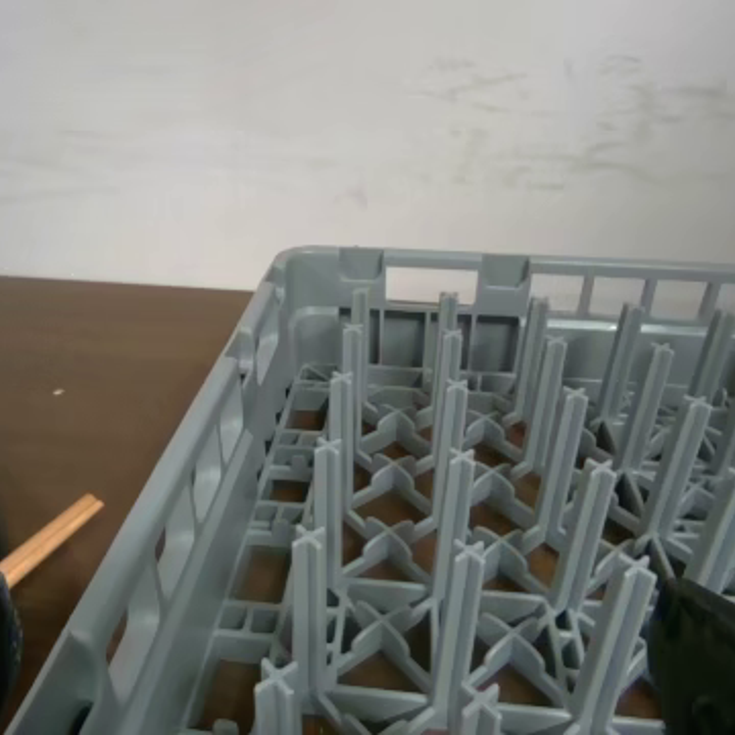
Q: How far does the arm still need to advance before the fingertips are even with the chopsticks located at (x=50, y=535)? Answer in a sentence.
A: Counting only the direction the gripper points, the chopsticks located at (x=50, y=535) are ahead of the jaw tips by 17.2 centimeters.
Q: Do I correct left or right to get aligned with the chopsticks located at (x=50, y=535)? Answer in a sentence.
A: Relative to the end effector, the chopsticks located at (x=50, y=535) falls on the left.
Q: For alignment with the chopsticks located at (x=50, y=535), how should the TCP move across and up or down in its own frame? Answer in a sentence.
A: The in-plane displacement from the gripper axis to the chopsticks located at (x=50, y=535) amounts to 13.0 centimeters left and 12.7 centimeters down.
